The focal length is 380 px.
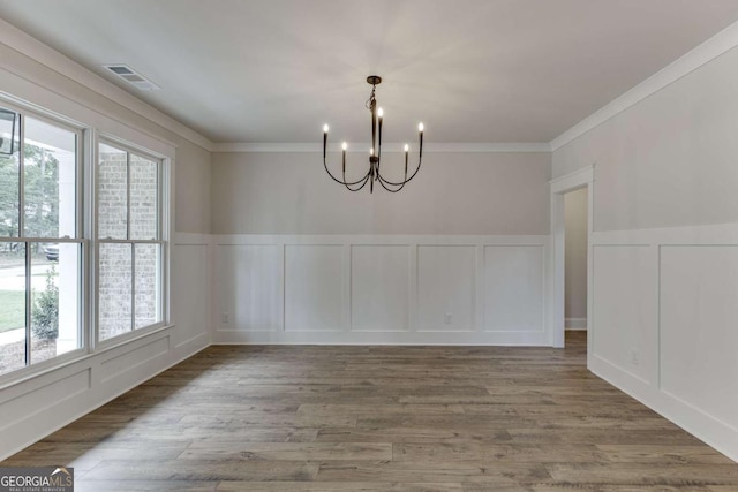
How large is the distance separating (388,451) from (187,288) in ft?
10.1

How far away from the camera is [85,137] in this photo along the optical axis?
2895 mm

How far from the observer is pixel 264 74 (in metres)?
2.87

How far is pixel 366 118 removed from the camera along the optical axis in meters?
3.82

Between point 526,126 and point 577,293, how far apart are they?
2.98m

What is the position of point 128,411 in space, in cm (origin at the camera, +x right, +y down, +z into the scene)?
(-181, 125, 290)

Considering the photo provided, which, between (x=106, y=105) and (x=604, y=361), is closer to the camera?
(x=106, y=105)

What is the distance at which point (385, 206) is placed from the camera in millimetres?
4926

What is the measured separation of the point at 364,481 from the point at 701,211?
2.73 metres

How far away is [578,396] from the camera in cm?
324

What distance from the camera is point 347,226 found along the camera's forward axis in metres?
4.93

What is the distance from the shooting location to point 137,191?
361 cm

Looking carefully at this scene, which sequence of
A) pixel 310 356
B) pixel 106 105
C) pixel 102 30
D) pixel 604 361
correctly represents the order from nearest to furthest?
pixel 102 30
pixel 106 105
pixel 604 361
pixel 310 356

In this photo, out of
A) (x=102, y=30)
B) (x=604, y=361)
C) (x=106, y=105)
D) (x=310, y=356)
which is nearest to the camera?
(x=102, y=30)

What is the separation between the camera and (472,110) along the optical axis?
3.62m

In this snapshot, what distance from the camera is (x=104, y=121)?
9.95 feet

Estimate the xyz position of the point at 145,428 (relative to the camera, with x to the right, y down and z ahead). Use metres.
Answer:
(-1.54, 1.26, 2.65)

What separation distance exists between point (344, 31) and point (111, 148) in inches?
89.7

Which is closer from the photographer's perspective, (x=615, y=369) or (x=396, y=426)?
(x=396, y=426)

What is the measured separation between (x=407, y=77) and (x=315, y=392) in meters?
2.67

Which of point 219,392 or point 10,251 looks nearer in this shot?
point 10,251

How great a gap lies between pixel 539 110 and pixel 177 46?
3.06 m

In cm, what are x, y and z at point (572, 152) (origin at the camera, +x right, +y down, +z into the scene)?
(226, -104, 427)
